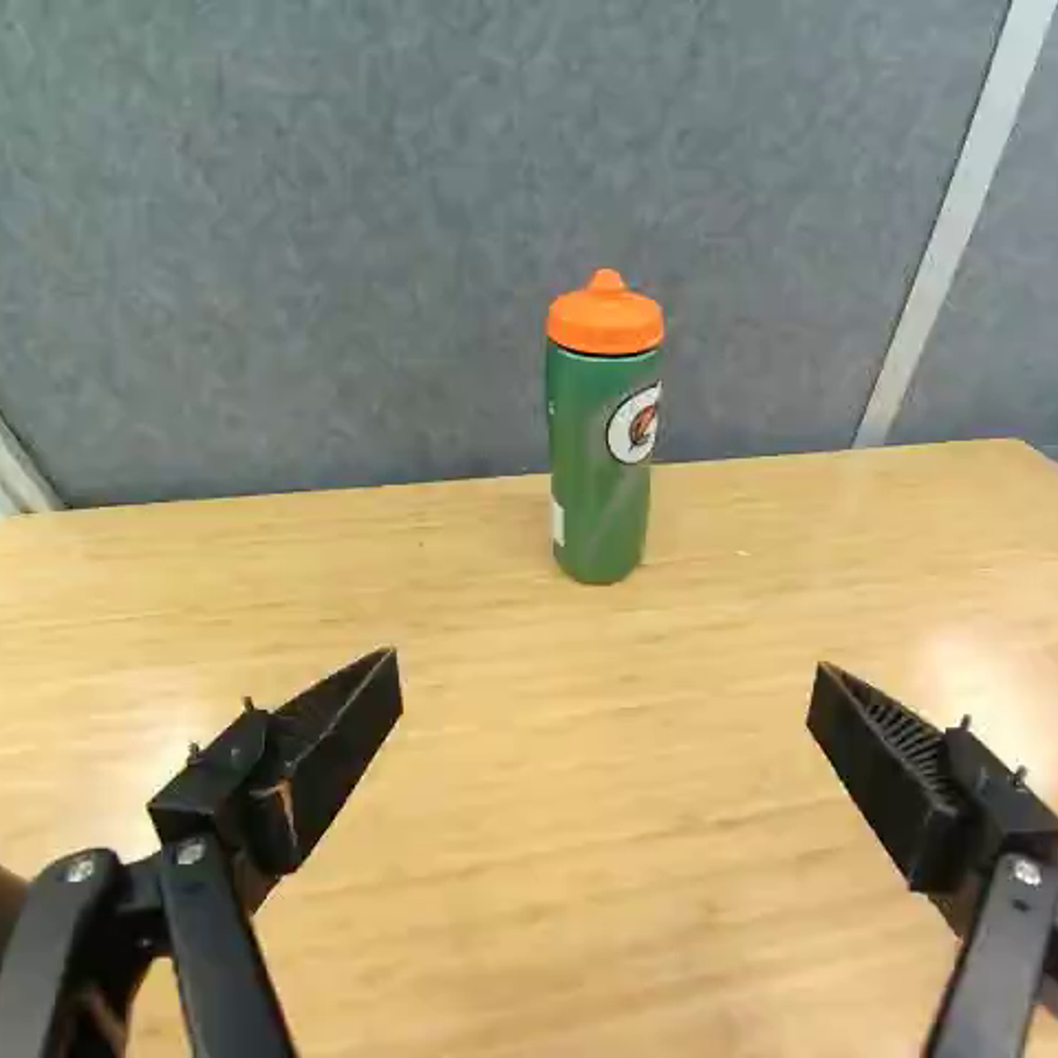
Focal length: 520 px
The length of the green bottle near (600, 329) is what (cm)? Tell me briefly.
At its longest, the green bottle near (600, 329) measures roughly 21.8 centimeters.
